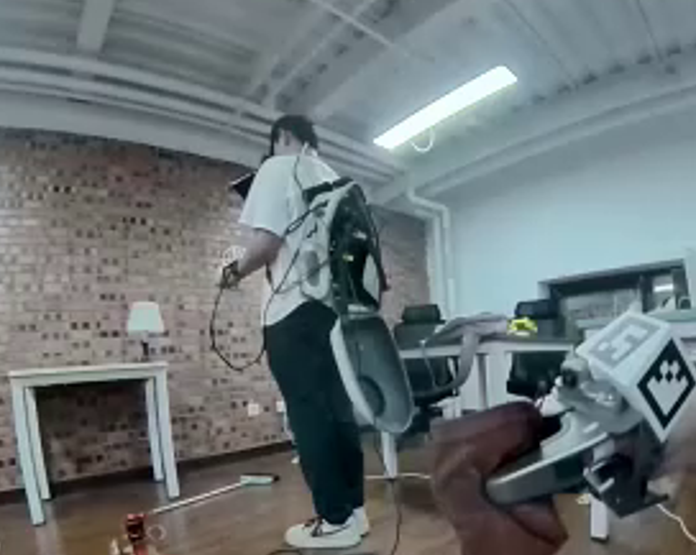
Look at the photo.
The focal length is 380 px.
**When you look at this picture and think about how far things are from the camera, which would you say is nearer, the standing person located at [303, 338] or the white table located at [93, 372]?**
The standing person.

**Is the surface at [474, 300] nearer than 100 cm to the camera or not? Write 1 for yes and 0 for no.**
0

**Distance to the surface at [446, 124] exceeds distance to the surface at [267, 453] by how much?**
Around 81 cm.

**Distance from camera to the surface at [451, 139]: does it exceed 600 cm? Write 1 for yes and 0 for no.**
0

**camera to the surface at [185, 236] distance pls**
Around 259 cm.

**Taking depth into account, what's the distance between the standing person located at [303, 338] and the white table located at [93, 372]?**
Around 115 cm.

